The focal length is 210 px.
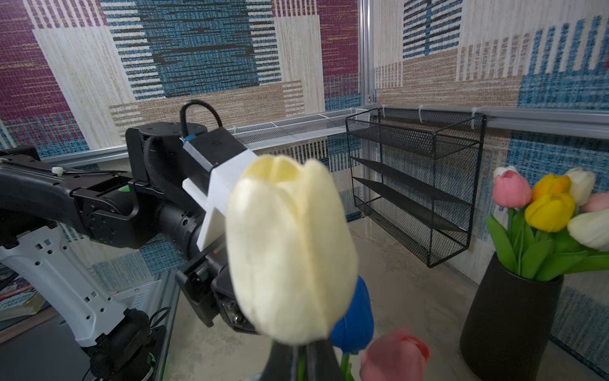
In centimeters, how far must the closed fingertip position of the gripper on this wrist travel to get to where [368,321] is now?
5.7

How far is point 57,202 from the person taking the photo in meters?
0.242

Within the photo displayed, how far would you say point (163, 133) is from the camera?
186 mm

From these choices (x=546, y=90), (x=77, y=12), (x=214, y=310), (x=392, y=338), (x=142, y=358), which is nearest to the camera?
(x=392, y=338)

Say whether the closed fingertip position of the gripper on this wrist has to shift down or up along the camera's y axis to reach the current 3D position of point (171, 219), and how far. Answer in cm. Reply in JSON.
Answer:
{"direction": "up", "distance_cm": 2.0}

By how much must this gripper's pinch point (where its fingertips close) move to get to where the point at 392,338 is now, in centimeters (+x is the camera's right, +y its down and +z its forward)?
(6.1, 4.1, 4.5)

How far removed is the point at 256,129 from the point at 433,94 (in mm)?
482

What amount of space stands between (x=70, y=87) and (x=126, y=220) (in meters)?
0.537

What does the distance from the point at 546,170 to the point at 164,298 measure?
0.928 metres

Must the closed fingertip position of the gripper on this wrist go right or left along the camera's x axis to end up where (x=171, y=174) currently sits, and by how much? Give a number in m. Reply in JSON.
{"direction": "left", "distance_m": 0.116}

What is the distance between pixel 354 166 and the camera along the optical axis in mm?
835

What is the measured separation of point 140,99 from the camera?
558 millimetres

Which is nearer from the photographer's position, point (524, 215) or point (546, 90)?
point (524, 215)

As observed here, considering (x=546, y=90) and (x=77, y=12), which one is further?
(x=77, y=12)

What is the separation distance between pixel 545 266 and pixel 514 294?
5.5 centimetres

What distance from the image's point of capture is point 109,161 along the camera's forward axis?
56.8 centimetres

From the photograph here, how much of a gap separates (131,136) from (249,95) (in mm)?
493

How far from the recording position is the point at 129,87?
54.3 cm

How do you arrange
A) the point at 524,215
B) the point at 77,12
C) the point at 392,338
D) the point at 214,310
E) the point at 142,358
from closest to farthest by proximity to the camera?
the point at 392,338
the point at 214,310
the point at 524,215
the point at 142,358
the point at 77,12

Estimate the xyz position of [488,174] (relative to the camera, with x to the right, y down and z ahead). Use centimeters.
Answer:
(41.0, -2.8, 46.7)

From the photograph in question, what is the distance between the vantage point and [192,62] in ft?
1.870

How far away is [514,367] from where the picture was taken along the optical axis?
325 mm

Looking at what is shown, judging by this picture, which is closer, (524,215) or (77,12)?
(524,215)

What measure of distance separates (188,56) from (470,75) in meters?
0.669

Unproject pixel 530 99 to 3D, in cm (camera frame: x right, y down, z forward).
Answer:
(39.8, -14.4, 37.1)

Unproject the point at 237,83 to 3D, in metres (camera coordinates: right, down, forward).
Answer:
(-0.184, -0.284, 0.621)

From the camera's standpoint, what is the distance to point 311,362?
62 mm
